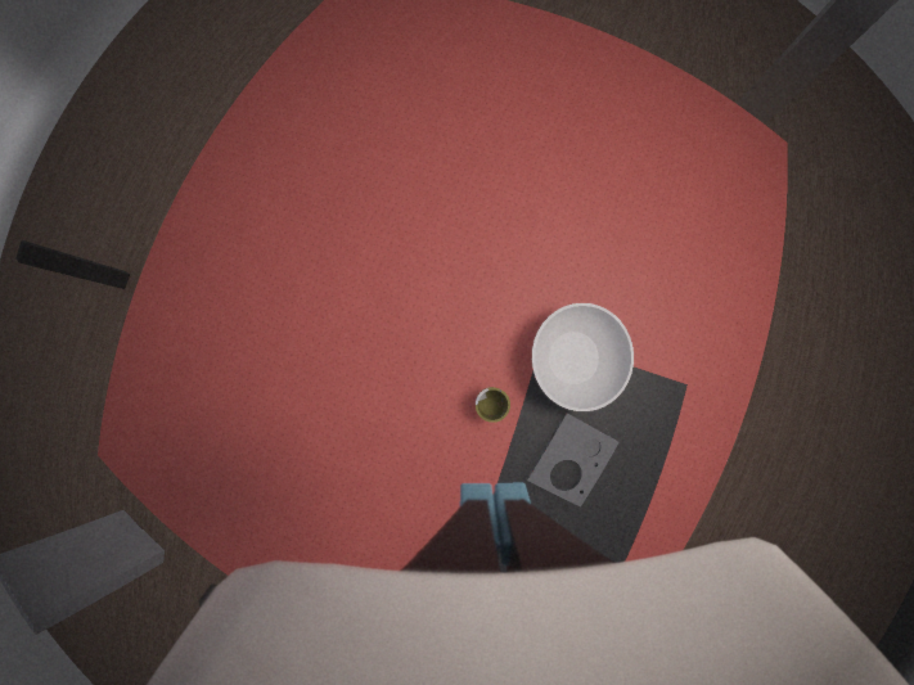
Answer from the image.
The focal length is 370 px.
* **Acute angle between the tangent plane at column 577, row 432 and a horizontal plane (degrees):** 0°
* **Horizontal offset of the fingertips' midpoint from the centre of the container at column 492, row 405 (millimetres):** 15 mm
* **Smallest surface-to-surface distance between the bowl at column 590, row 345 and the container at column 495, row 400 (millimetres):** 34 mm
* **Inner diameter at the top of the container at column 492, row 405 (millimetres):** 31 mm
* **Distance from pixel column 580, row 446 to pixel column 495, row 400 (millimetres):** 112 mm
